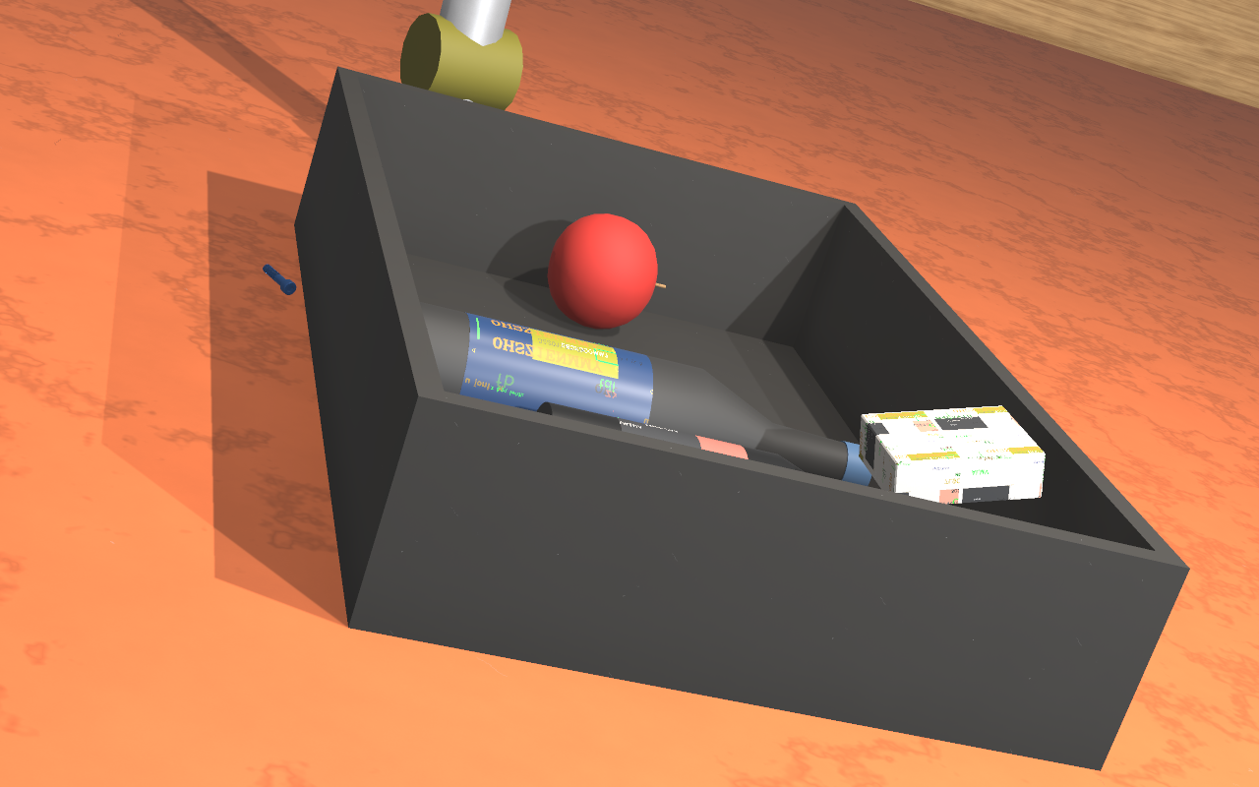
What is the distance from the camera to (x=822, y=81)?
2825mm

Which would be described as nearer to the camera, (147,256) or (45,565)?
(45,565)

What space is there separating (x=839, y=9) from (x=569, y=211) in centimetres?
206.8

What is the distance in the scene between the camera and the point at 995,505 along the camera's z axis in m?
1.260

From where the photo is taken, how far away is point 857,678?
106.2 centimetres

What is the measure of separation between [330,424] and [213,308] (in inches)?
7.59

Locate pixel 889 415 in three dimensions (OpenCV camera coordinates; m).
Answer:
(0.145, 0.012, 1.202)

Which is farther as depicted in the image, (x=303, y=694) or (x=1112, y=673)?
(x=1112, y=673)

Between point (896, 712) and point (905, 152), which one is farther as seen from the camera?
point (905, 152)

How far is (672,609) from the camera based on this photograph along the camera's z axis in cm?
102.8

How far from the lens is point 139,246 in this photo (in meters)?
1.397

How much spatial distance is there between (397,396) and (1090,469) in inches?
15.72

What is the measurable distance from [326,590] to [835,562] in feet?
0.802

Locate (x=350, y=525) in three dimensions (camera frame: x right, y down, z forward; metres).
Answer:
(-0.136, 0.065, 1.053)

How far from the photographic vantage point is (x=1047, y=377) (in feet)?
5.904

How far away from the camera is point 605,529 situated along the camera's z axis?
1.005 m

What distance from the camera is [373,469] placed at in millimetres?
1028
